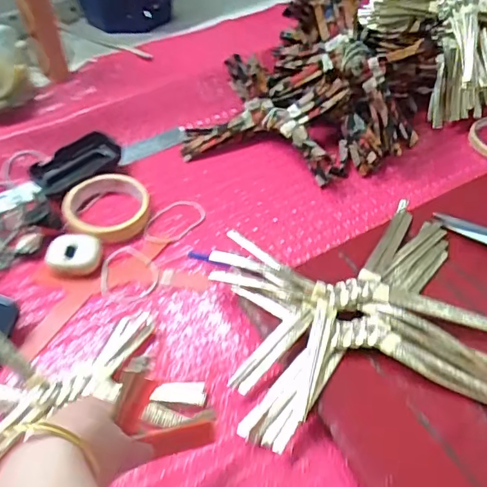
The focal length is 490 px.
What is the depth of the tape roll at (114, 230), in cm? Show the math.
Edge pixels: (61, 209), (151, 209)
Actual size ≈ 10.0 cm
Size in the image = 151 − 61 = 90 px
Depth = focal length × actual size / size in the image = 490 × 10.0 / 90 = 54.4 cm
